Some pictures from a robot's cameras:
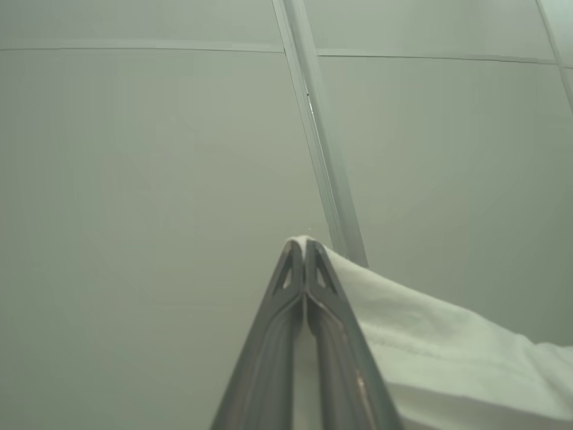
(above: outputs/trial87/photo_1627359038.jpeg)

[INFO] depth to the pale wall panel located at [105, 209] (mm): 500
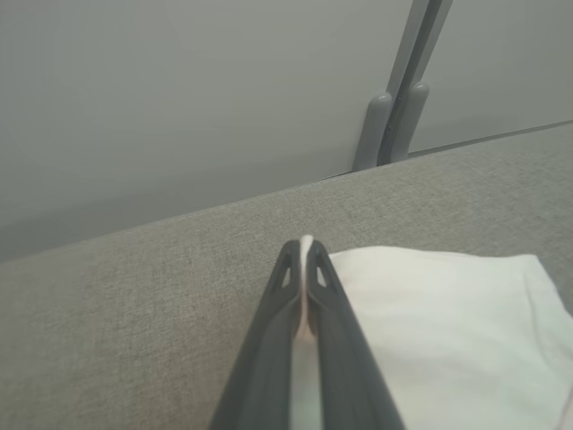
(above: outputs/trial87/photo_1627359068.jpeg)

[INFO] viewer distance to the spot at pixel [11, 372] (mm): 115
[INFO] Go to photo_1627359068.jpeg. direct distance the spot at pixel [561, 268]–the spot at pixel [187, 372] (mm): 181
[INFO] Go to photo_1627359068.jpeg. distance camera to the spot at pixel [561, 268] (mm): 132
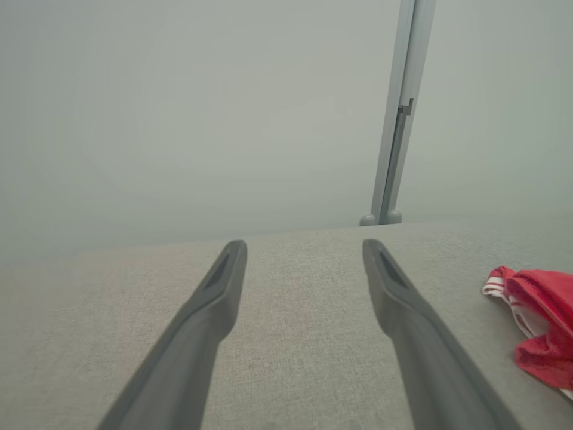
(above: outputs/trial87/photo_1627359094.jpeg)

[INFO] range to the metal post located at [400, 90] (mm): 603
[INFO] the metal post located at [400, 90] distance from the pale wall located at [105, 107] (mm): 559
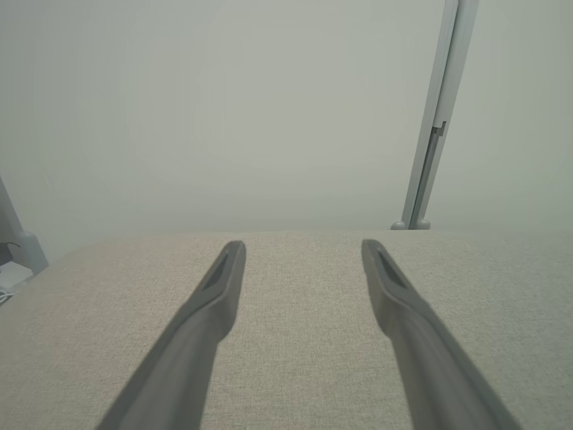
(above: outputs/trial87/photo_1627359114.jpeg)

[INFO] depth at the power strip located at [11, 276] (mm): 907
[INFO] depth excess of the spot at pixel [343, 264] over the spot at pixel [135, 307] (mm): 60
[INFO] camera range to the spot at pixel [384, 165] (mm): 719
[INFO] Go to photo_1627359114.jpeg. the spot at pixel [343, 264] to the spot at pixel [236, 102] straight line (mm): 449
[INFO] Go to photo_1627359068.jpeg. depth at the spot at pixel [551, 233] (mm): 148
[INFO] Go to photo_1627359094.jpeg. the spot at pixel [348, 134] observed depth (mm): 613
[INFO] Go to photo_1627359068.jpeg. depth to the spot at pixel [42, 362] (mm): 119
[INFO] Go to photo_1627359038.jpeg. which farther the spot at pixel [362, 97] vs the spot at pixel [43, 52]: spot at pixel [362, 97]
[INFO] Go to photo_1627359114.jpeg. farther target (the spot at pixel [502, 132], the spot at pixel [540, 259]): spot at pixel [502, 132]
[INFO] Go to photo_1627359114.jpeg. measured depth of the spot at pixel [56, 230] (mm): 757
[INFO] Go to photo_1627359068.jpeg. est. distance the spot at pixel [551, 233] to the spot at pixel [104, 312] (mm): 232
